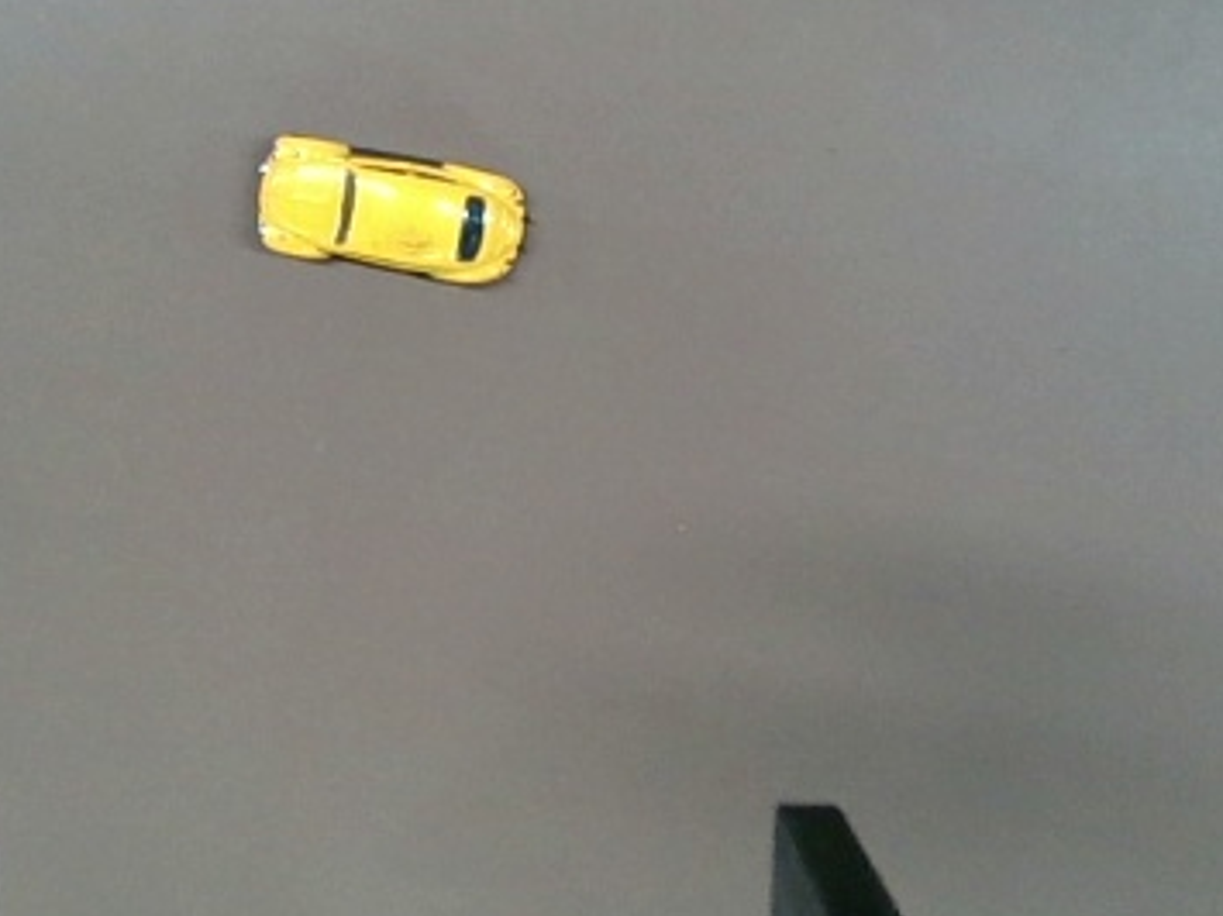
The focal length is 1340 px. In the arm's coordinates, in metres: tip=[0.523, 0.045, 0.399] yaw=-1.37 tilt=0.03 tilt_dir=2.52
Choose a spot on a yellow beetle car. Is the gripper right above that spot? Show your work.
Yellow beetle car: at (339, 201)
Spot straight below the gripper: (466, 357)
Gap right in the picture ≈ -0.047 m
Gap up in the picture ≈ 0.068 m
Picture right, in the arm's axes = (cos(yaw), sin(yaw)) = (cos(-1.37), sin(-1.37)) = (0.199, -0.980)
Picture up, in the arm's axes = (-sin(yaw), cos(yaw)) = (0.980, 0.199)
Move = gap right × picture right + gap up × picture up = -0.047 × (0.199, -0.980) + 0.068 × (0.980, 0.199) = (0.057, 0.060) m
Goal = tip + move = (0.523, 0.045) + (0.057, 0.060) = (0.580, 0.105) m
Length of the move = √(0.057² + 0.060²) = 0.083 m
Lined up (within 0.02 m)? 0.083 ≥ 0.02, so no
